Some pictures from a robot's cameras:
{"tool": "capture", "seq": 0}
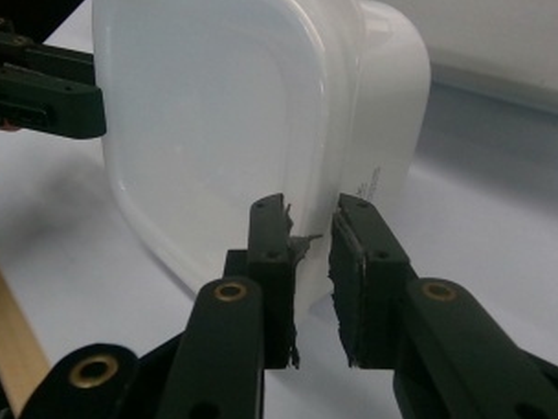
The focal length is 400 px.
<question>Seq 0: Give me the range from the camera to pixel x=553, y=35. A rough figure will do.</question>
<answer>About 170 millimetres.</answer>
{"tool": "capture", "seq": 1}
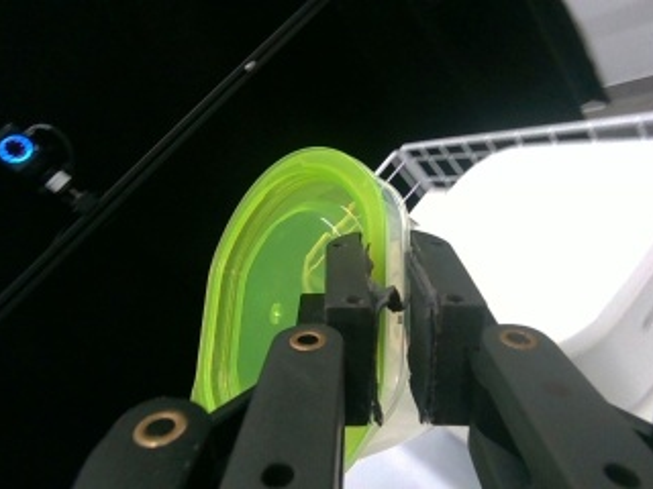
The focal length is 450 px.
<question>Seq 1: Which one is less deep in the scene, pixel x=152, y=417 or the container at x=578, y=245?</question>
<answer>Pixel x=152, y=417.</answer>
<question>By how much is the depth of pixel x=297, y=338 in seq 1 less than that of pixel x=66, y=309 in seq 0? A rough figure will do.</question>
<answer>158 millimetres.</answer>
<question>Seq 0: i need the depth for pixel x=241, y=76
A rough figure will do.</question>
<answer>About 117 millimetres.</answer>
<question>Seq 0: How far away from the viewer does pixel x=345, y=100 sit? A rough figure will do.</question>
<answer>About 94 millimetres.</answer>
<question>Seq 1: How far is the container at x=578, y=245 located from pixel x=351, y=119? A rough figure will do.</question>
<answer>About 1153 millimetres.</answer>
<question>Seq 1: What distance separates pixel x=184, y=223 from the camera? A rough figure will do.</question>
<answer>About 1123 millimetres.</answer>
